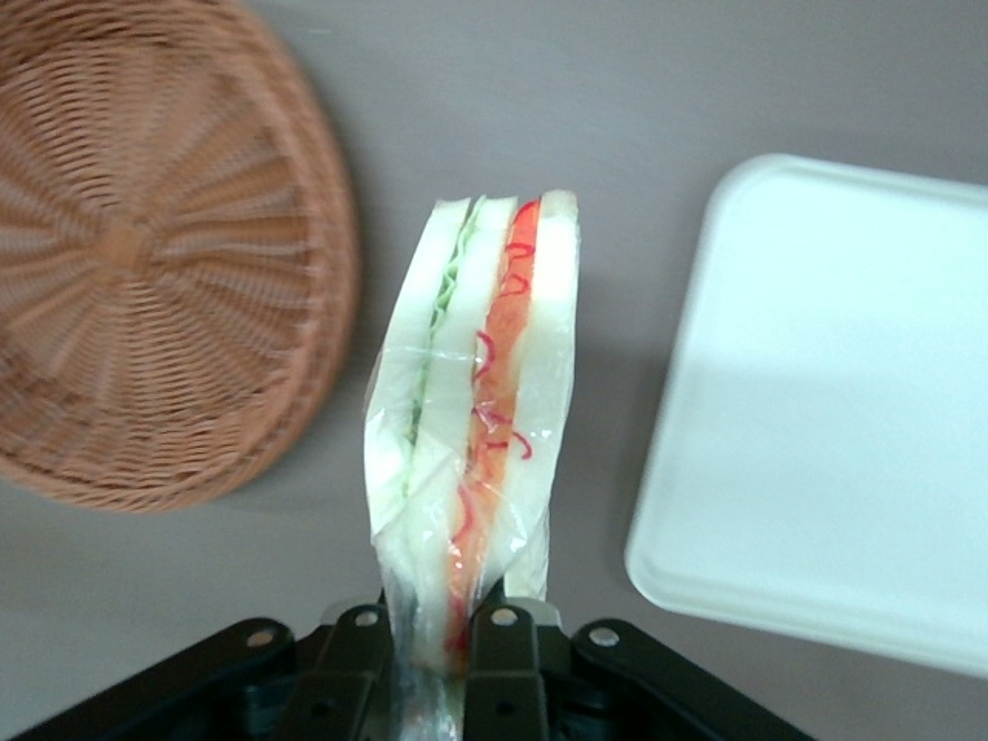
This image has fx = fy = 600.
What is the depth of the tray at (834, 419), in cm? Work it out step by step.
Actual size ≈ 27.1 cm
Edges: (801, 636), (900, 174)
Size in pixels = √((900 − 801)² + (636 − 174)²) = 472 px
Distance = focal length × actual size / size in pixels = 600 × 27.1 / 472 = 34.4 cm
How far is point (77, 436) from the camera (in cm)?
36.0
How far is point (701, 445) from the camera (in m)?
0.350
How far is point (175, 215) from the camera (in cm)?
33.6
